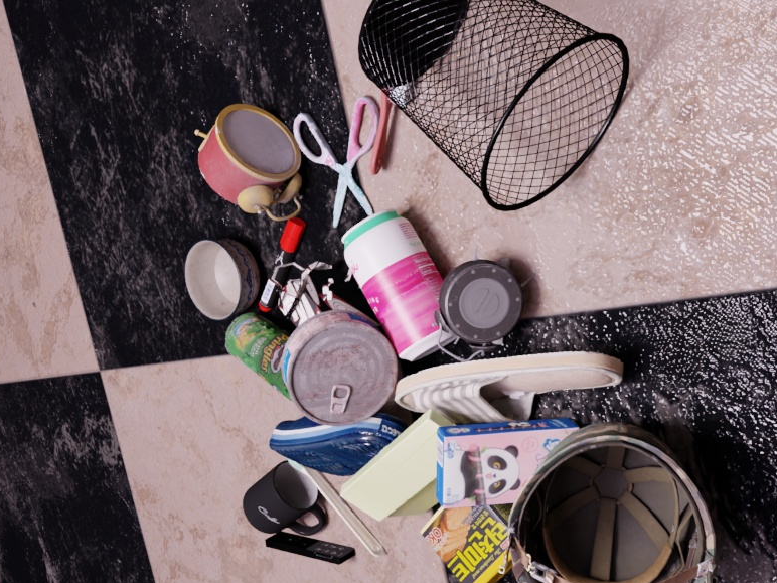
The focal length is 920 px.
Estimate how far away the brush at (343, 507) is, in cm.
129.1
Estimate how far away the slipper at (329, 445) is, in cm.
120.4
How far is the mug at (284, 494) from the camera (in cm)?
132.7
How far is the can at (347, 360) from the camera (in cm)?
107.5
